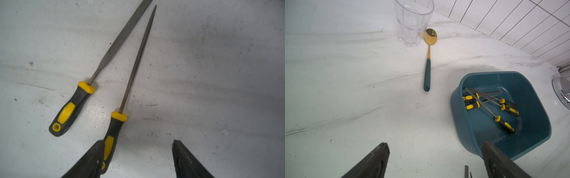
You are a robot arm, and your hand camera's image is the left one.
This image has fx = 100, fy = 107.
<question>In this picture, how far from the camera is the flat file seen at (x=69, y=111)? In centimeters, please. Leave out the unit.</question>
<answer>10.1</answer>
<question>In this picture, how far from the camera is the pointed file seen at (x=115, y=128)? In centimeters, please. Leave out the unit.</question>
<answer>10.2</answer>
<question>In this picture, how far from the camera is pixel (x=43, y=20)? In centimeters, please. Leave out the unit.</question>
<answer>11.0</answer>
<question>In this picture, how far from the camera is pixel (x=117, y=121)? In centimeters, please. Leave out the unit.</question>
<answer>10.3</answer>
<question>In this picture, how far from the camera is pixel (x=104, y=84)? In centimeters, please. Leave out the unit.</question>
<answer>11.3</answer>
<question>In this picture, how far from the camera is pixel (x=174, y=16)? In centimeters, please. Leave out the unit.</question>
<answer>11.0</answer>
